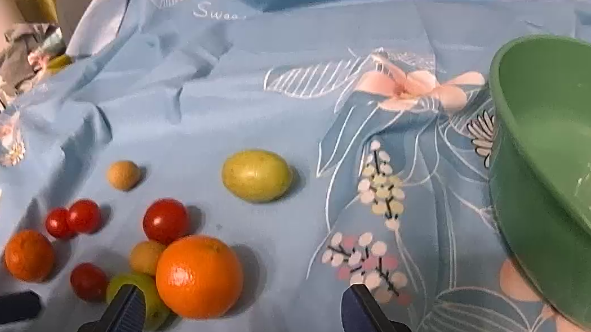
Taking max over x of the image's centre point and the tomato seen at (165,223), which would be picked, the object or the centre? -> the centre
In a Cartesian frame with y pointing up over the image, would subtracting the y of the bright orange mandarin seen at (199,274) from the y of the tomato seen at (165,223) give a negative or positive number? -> positive
